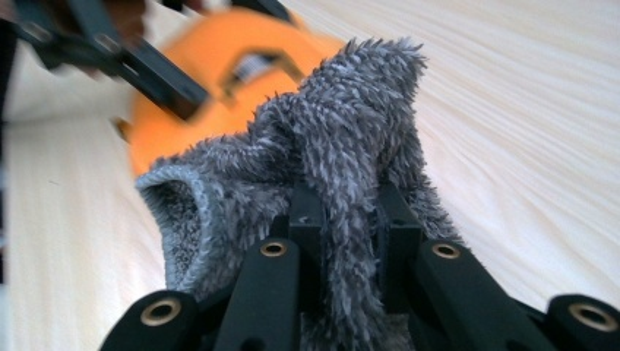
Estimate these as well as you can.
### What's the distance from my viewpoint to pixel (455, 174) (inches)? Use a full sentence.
The distance between the camera and pixel (455, 174) comes out to 7.3 inches.

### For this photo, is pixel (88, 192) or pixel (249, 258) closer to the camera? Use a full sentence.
Depth-wise, of pixel (88, 192) and pixel (249, 258), the nearer is pixel (249, 258).

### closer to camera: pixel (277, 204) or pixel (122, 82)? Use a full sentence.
Between pixel (277, 204) and pixel (122, 82), the one more in the foreground is pixel (277, 204).

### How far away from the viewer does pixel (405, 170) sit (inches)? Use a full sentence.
The scene depth at pixel (405, 170) is 4.1 inches.

